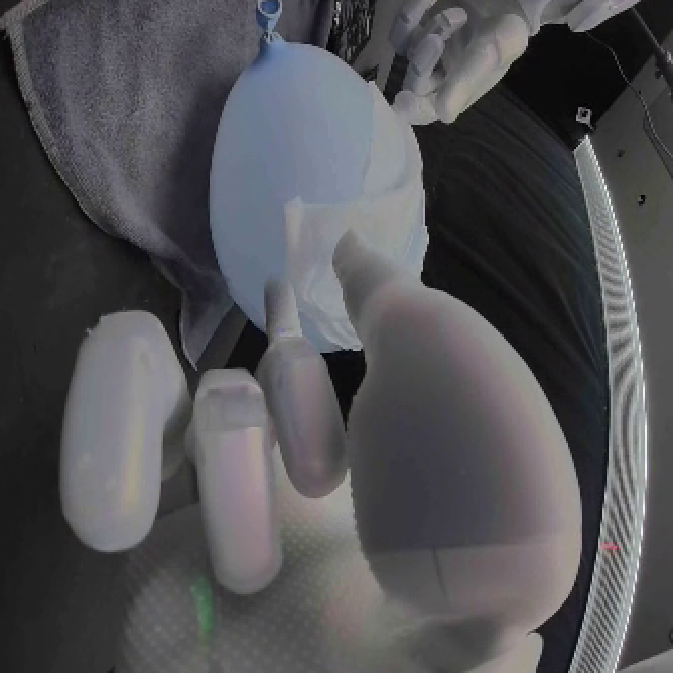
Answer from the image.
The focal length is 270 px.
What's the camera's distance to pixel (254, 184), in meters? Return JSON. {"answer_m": 0.139}
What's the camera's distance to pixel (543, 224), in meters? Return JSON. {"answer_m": 1.223}
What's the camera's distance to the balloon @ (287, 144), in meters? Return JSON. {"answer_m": 0.130}
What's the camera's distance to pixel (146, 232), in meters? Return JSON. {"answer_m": 0.135}
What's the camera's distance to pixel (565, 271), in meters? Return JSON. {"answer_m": 1.174}
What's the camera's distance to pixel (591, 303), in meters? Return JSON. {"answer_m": 1.173}
